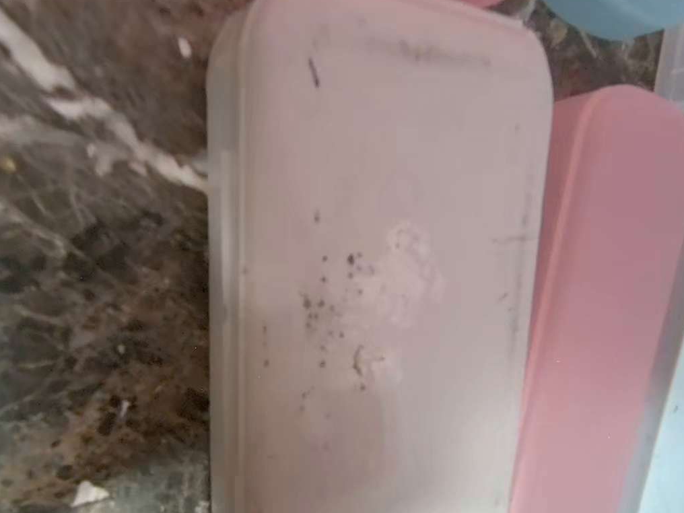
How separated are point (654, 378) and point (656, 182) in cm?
7.3

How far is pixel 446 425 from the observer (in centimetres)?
12.0

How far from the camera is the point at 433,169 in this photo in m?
0.112

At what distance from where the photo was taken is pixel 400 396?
0.363 ft

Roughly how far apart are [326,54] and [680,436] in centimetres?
21.4

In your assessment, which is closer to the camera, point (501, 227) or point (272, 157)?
point (272, 157)

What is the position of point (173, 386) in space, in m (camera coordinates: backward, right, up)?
(-0.111, -0.044, -0.032)

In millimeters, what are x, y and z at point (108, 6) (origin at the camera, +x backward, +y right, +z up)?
(-98, -51, 50)

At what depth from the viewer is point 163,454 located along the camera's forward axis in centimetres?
11.0

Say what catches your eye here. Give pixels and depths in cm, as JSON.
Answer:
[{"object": "frosted white pencil case", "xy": [377, 314], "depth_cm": 10.6}]

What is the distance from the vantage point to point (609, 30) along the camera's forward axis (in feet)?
0.582

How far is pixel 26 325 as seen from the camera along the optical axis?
9.2cm

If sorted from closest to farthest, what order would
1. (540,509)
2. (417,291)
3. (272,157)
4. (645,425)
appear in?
(272,157)
(417,291)
(540,509)
(645,425)

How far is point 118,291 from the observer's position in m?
0.102

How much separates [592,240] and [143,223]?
14.8 centimetres

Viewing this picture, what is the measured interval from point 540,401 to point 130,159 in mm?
149

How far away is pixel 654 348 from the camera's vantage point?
0.649ft

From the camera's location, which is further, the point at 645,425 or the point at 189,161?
the point at 645,425
